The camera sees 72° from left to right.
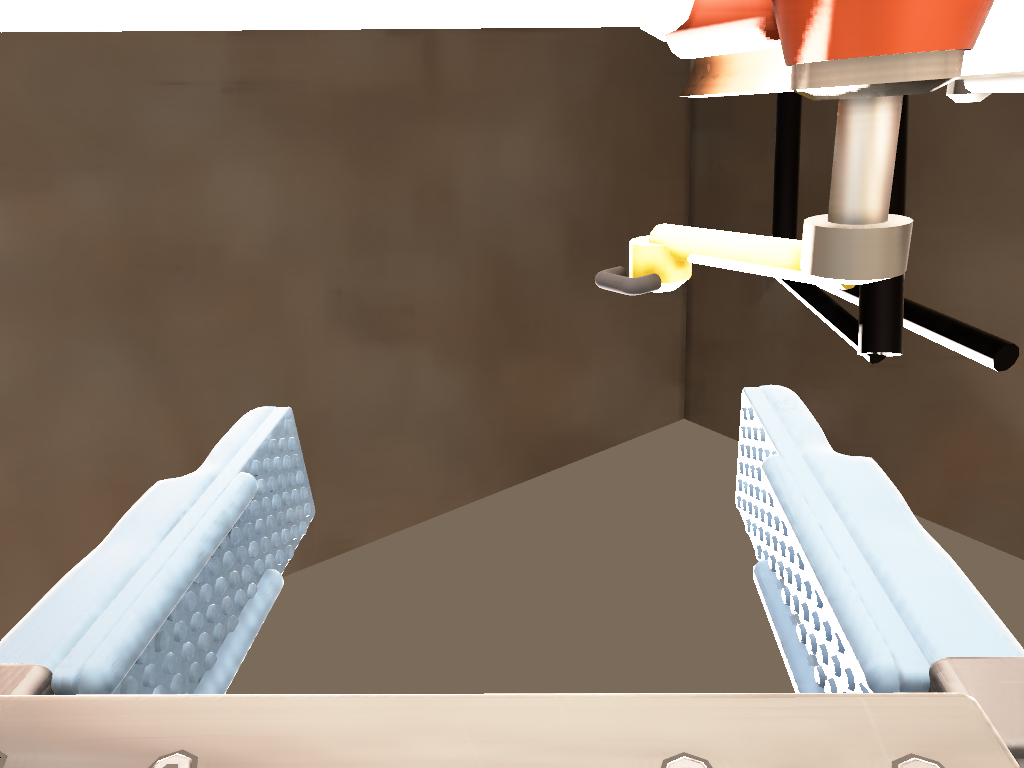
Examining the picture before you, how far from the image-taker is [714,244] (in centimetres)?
30.5

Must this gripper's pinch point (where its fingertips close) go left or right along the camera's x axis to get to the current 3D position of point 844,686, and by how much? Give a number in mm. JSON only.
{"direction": "right", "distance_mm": 42}

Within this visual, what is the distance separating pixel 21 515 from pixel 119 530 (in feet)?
7.320

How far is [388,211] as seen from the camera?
7.388ft

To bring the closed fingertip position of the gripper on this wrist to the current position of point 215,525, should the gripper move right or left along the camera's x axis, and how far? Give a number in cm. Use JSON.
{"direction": "left", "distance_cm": 4.9}

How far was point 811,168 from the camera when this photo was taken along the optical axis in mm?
2467

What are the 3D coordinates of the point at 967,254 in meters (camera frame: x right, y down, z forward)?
(1.378, -0.392, 2.115)

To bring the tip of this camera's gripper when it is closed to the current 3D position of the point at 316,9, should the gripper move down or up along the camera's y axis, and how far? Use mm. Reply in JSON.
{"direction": "up", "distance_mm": 236}

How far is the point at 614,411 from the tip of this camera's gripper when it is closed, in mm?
2956

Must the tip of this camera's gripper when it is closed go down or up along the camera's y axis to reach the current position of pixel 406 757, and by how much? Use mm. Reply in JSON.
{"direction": "down", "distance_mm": 16}

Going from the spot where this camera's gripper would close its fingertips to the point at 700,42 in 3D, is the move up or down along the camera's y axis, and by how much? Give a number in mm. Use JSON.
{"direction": "up", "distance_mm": 152}

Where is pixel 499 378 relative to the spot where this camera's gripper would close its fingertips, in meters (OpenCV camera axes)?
(-0.049, -0.036, 2.525)

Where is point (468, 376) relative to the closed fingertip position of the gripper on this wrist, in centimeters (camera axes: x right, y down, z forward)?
(-16.2, -4.3, 244.4)

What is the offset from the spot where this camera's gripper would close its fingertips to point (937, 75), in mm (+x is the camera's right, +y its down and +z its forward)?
(131, -110, 63)

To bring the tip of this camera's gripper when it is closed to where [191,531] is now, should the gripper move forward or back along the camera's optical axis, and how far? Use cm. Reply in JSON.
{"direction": "back", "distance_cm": 4.2}

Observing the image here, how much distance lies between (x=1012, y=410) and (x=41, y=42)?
9.261 ft

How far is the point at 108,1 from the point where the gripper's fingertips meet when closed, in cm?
33.9

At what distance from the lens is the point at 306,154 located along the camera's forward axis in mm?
2065

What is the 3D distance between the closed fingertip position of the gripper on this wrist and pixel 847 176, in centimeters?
17.2

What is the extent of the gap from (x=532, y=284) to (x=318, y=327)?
2.730 ft
